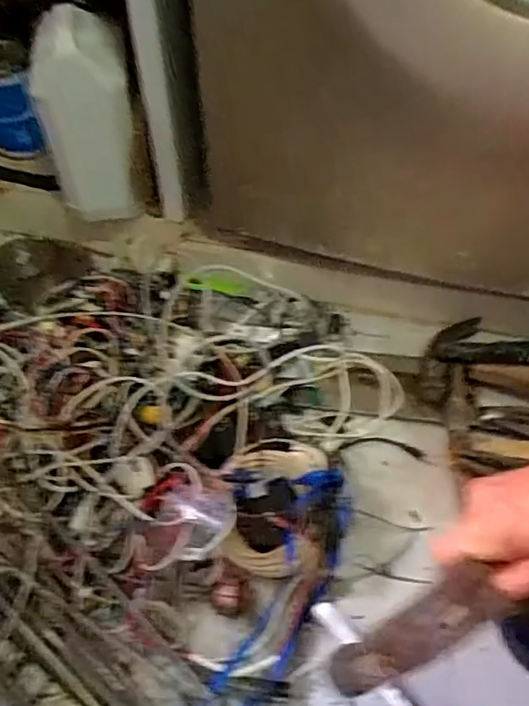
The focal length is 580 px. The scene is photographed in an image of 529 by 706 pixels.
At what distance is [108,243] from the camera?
2.665ft

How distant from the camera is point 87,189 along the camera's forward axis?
2.434ft

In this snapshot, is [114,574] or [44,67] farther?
[44,67]

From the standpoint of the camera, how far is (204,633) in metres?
0.530

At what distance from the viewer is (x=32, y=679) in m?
0.505

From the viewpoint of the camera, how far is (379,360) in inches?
28.59

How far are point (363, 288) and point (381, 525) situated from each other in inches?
11.73

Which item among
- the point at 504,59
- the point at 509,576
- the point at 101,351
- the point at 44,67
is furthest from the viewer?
the point at 101,351

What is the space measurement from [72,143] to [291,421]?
412 millimetres

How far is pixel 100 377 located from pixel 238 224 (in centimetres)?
25.9

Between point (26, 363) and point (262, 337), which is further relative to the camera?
point (262, 337)

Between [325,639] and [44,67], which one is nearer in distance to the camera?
[325,639]

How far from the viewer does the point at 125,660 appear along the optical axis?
504 millimetres

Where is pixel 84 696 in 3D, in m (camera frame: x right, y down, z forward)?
(-0.154, 0.294, 0.481)

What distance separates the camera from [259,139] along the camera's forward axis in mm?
655

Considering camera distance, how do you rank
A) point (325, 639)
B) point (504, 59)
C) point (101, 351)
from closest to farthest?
point (504, 59)
point (325, 639)
point (101, 351)

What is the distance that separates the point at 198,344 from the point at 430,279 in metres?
0.281

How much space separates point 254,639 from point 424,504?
0.223m

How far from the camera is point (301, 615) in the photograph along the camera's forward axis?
1.776 ft

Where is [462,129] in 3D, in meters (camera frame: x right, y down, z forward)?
(0.176, -0.198, 0.538)

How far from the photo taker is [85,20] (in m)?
0.651

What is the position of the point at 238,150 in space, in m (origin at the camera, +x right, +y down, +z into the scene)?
(-0.029, -0.227, 0.672)

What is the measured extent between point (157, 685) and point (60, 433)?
0.848 ft
